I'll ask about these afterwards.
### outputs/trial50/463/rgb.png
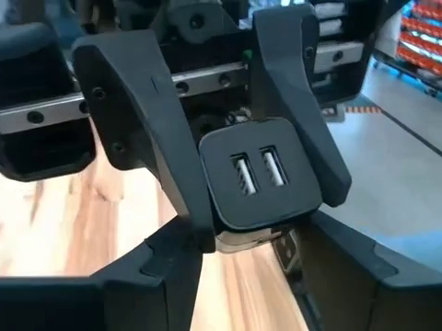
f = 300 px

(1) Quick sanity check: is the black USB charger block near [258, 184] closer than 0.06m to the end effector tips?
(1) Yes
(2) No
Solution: (1)
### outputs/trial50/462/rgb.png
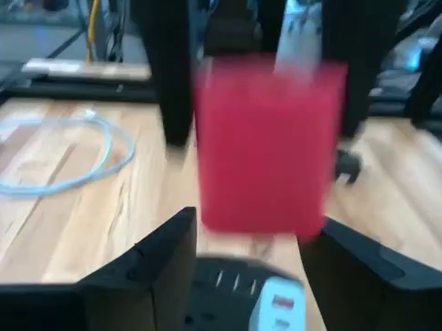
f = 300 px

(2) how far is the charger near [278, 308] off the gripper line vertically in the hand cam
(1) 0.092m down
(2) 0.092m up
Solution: (1)
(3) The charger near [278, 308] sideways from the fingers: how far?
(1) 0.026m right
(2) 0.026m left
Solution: (1)
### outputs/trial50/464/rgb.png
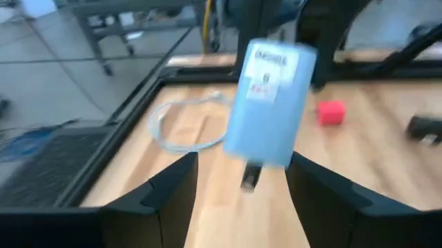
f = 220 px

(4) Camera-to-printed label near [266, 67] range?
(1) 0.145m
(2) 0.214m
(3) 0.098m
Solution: (3)
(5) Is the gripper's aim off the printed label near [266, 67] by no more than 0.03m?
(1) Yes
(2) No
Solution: (2)
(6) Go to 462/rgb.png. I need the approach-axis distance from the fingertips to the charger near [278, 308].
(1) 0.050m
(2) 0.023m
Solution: (1)
